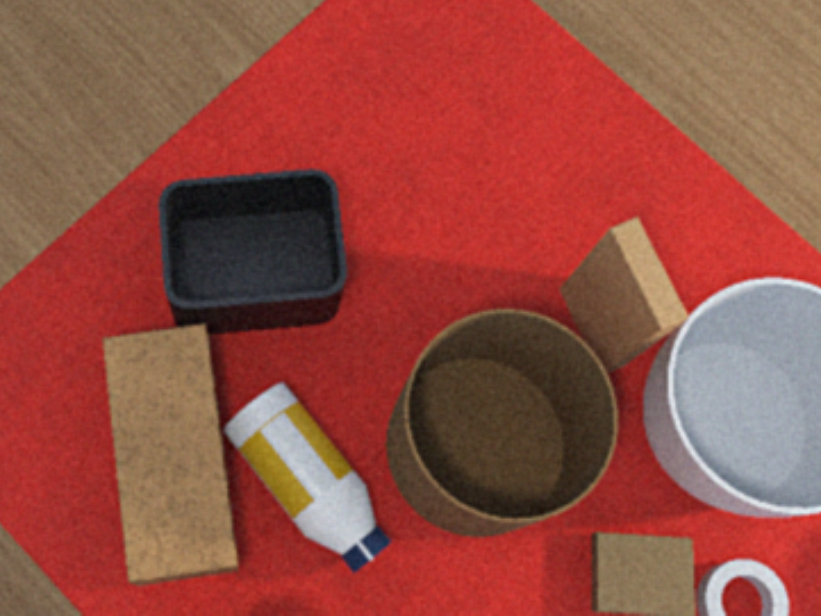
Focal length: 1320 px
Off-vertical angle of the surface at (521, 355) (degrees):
1
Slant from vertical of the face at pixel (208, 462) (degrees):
89
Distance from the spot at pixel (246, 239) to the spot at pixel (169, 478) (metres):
0.18
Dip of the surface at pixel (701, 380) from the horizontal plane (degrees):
0
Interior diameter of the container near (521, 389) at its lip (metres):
0.11
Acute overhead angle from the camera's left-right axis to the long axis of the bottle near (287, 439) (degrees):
50
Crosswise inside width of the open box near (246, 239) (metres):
0.07
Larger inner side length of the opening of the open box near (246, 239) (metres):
0.10
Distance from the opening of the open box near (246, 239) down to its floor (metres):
0.07
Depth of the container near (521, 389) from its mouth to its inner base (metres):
0.13
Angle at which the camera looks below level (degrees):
75
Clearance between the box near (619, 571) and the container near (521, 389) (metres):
0.03
